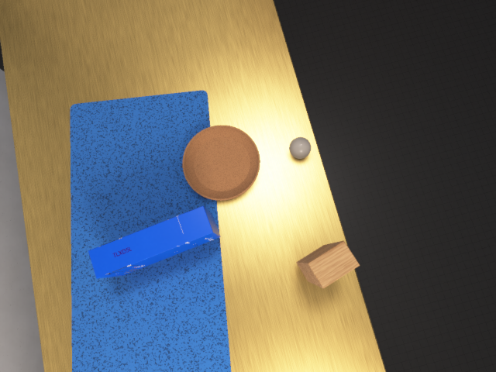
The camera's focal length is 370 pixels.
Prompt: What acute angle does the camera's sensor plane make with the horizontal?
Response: 11°

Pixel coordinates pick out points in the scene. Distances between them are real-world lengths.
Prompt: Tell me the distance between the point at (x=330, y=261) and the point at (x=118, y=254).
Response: 13.2 inches

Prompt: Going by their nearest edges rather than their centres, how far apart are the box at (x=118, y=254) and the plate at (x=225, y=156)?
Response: 1.0 inches

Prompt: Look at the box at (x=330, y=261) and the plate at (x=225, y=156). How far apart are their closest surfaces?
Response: 6.5 inches

